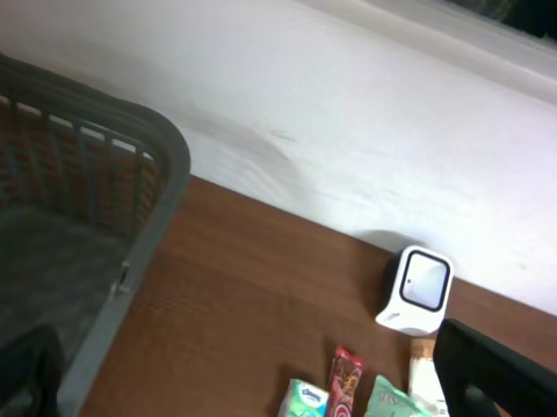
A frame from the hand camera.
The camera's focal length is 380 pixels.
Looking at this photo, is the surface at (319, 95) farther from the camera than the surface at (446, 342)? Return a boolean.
true
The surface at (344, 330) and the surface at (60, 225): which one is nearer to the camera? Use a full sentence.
In this photo, of the surface at (344, 330) and the surface at (60, 225), the one closer to the camera is the surface at (60, 225).
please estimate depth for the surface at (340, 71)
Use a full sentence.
The depth of the surface at (340, 71) is 17.5in.
